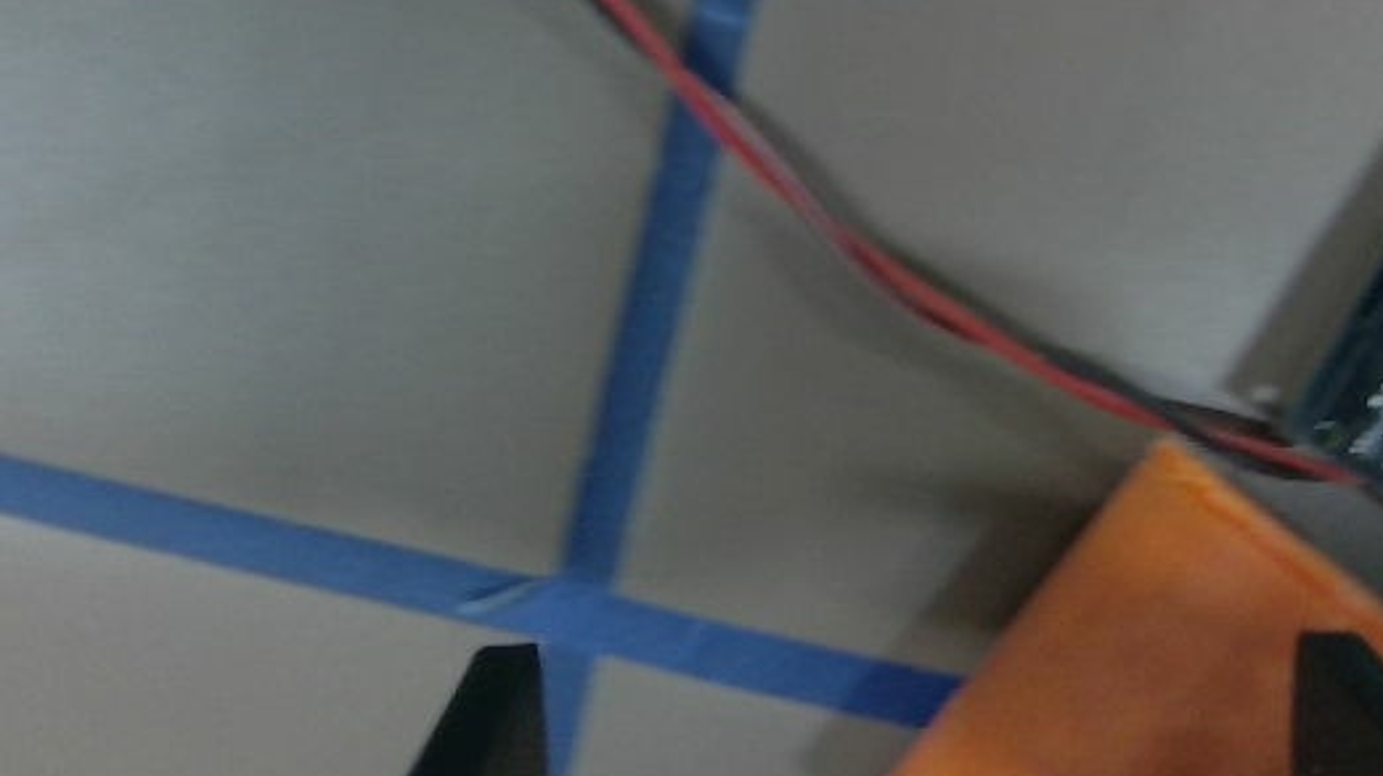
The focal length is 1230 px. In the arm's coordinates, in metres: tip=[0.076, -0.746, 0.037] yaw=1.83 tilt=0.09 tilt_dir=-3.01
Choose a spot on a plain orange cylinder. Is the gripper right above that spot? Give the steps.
Plain orange cylinder: at (1119, 727)
Where the gripper would land: (886, 563)
Error right in the picture ~ 0.028 m
Error up in the picture ~ -0.008 m
Picture right, in the arm's axes = (cos(yaw), sin(yaw)) = (cos(1.83), sin(1.83)) = (-0.256, 0.967)
Picture up, in the arm's axes = (-sin(yaw), cos(yaw)) = (-0.967, -0.256)
Move = error right * picture right + error up * picture up = 0.028 * (-0.256, 0.967) + (-0.008) * (-0.967, -0.256) = (0.001, 0.029) m
Target = tip + move = (0.076, -0.746) + (0.001, 0.029) = (0.077, -0.717) m
Distance to move = sqrt(0.001**2 + 0.029**2) = 0.029 m
Lined up (within 0.02 m)? 0.029 >= 0.02, so no
